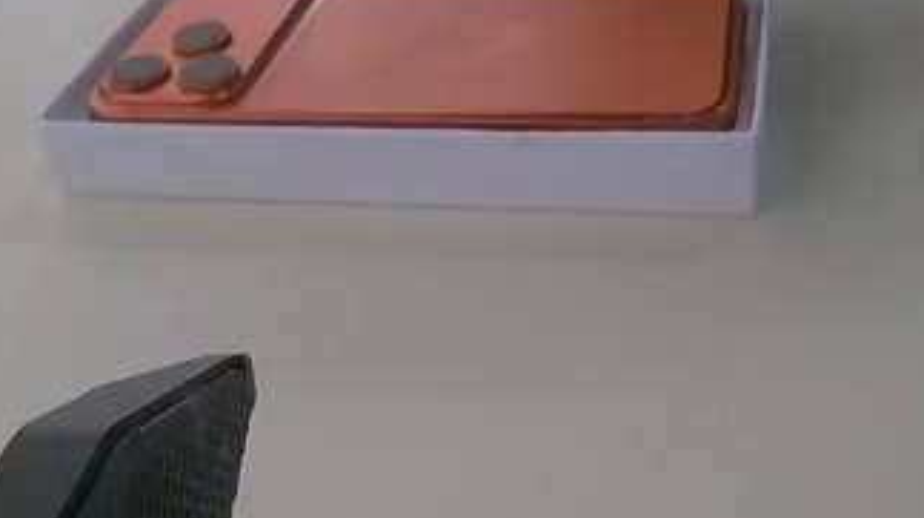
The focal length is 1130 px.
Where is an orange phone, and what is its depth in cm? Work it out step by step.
Location: (284, 47)
Endpoints: (124, 50), (742, 50)
Size in the image = 742 - 124 = 618 px
Actual size ≈ 15.7 cm
Distance = focal length × actual size / size in the image = 1130 × 15.7 / 618 = 28.7 cm
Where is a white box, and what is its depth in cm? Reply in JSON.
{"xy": [404, 167], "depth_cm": 26.3}
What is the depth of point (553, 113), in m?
0.250
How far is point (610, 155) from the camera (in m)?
0.249
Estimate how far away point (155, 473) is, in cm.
8.0
